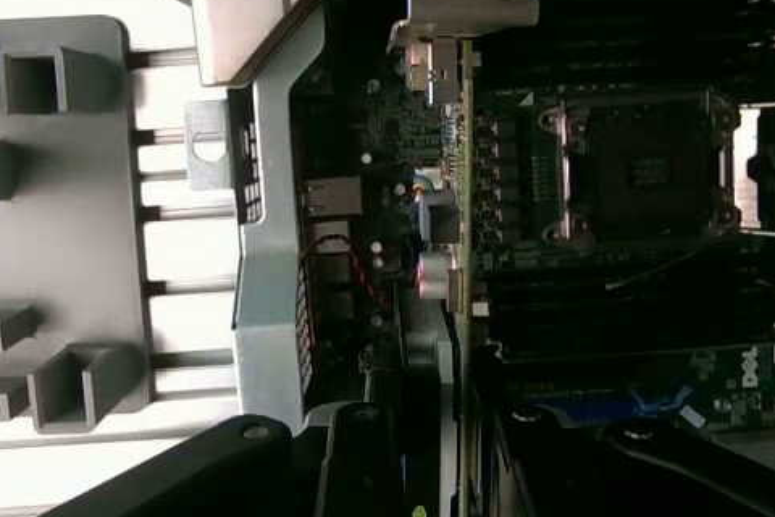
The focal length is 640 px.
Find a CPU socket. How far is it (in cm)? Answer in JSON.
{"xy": [645, 162], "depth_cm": 30.6}
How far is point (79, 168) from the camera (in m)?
0.324
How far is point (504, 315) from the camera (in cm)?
31.1
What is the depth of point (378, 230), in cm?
31.0
